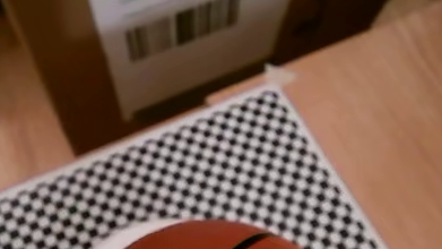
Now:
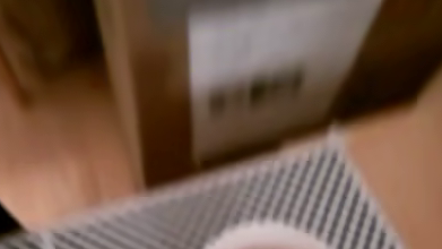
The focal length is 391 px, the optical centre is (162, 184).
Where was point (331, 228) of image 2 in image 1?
[274, 189]
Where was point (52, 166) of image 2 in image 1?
out of view
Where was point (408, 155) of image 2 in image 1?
[365, 90]
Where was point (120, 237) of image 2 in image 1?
out of view
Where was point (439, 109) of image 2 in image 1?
[400, 27]
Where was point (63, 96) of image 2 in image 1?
out of view
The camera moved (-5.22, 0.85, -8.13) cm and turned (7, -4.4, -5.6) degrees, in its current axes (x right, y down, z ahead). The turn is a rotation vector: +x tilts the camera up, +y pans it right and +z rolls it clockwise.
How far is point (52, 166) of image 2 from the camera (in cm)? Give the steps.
Match in image 1: out of view, so can't triangulate
Depth by eye ~ 90.0 cm
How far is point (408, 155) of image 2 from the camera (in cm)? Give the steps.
Match in image 1: (365, 90)
Lens distortion: small
With the camera's turn undone = (365, 90) rotated by (-7, 4.4, 5.6) degrees = (407, 158)
Disparity in y = 158 - 155 = 3 px, too small to triangulate
Depth by eye ~ 34.8 cm
